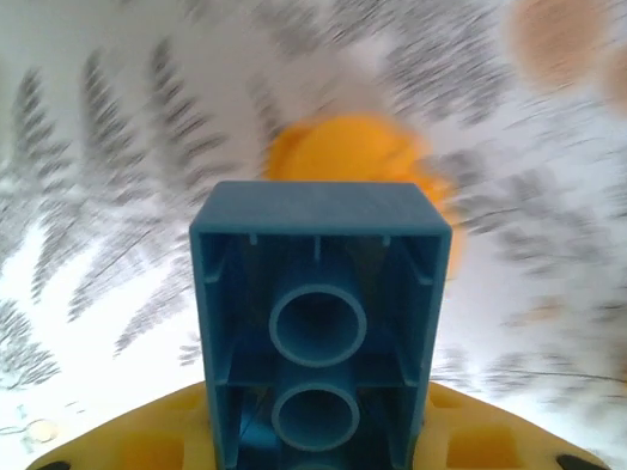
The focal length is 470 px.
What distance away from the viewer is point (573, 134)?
0.184 m

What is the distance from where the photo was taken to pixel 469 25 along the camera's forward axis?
6.36 inches

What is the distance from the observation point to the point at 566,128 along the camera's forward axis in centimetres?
18.3

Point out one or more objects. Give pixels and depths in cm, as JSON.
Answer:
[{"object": "counter", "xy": [96, 307], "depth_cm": 14.8}]

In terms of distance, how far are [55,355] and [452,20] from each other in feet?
0.568

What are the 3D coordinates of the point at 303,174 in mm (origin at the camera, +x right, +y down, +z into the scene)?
(-3, -16, 125)

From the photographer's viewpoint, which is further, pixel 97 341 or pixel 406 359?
pixel 97 341

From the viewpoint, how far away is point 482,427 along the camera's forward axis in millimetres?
70

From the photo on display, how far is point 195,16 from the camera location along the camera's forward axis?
13.7cm

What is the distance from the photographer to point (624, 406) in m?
0.231

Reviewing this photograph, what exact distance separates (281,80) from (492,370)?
0.148 meters

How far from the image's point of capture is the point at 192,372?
0.534ft

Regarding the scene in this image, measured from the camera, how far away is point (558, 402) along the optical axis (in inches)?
8.57

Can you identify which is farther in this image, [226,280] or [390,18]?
[390,18]

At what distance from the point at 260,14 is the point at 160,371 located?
0.121 metres

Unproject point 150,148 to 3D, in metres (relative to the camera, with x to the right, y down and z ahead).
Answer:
(-0.050, -0.026, 0.142)

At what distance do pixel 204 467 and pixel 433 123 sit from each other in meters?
0.139

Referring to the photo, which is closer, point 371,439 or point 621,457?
point 371,439
